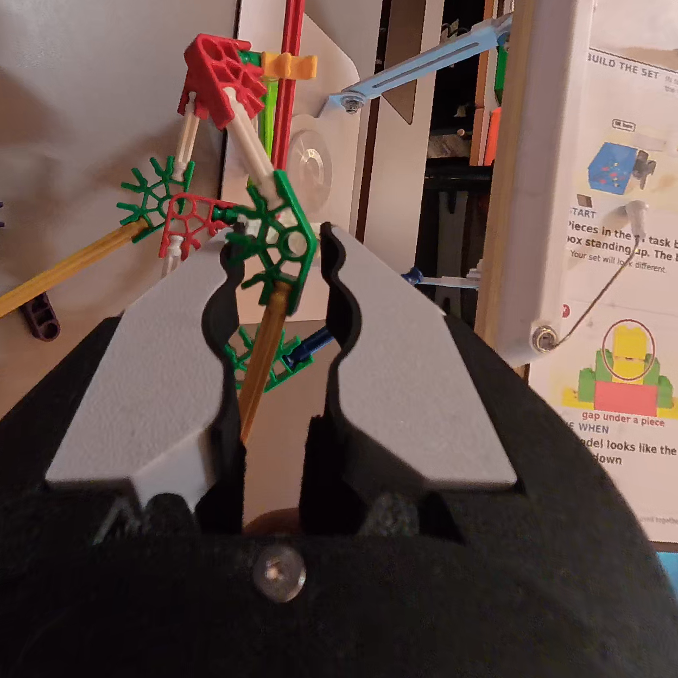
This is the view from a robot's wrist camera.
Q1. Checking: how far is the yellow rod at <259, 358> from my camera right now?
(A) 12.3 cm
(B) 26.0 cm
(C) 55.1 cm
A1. (A)

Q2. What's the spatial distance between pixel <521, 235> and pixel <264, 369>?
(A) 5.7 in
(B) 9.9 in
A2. (A)

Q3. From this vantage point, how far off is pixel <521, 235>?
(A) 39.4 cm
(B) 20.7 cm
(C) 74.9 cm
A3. (B)

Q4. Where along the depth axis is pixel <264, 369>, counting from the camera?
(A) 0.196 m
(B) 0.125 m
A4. (B)

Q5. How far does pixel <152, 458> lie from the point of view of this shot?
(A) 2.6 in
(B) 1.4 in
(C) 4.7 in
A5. (A)

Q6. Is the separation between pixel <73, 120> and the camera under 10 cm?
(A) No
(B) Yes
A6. (A)

